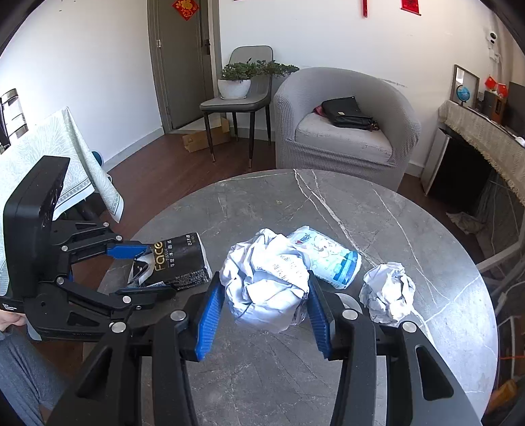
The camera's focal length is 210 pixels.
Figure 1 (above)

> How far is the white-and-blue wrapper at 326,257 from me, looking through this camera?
0.168 m.
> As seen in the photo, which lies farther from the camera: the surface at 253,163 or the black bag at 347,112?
The surface at 253,163.
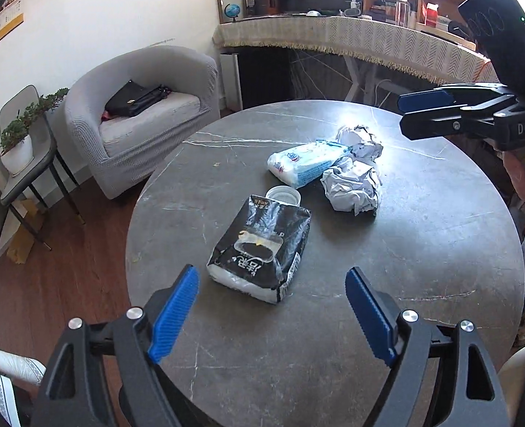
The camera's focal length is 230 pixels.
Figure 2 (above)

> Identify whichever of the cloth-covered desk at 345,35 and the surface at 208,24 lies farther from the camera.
The surface at 208,24.
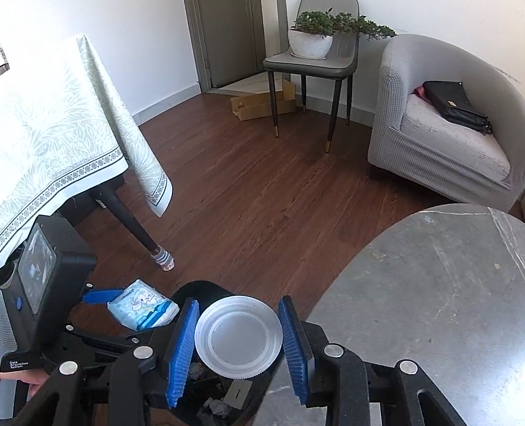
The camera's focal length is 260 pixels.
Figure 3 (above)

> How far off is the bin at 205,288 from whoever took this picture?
0.441 m.
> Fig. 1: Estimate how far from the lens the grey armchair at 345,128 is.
0.948 m.
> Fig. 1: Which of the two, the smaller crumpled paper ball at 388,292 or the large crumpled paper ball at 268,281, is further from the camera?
The smaller crumpled paper ball.
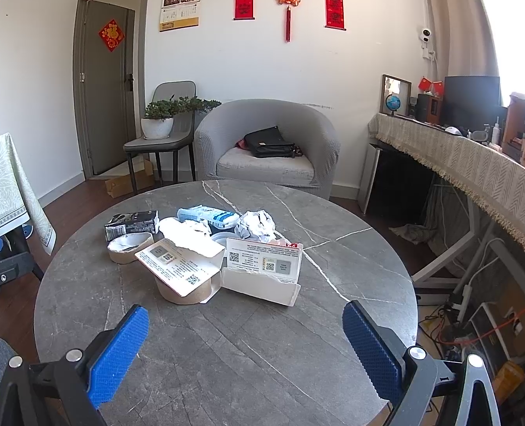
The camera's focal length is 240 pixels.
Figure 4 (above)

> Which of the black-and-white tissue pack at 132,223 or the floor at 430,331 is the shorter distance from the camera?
The black-and-white tissue pack.
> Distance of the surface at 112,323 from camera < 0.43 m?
Yes.
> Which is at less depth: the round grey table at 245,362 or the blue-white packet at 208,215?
The round grey table.
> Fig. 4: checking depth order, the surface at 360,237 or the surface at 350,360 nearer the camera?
The surface at 350,360.
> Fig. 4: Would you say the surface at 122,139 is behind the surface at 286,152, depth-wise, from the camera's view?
Yes.
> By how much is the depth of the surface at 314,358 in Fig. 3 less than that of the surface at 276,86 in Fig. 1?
1.223 m.
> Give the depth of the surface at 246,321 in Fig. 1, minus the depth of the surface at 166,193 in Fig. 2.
-0.136 m.
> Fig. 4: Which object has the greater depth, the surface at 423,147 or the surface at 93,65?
The surface at 93,65.
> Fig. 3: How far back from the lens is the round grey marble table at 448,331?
0.135 m.
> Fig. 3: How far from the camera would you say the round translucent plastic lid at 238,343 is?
0.113 m.
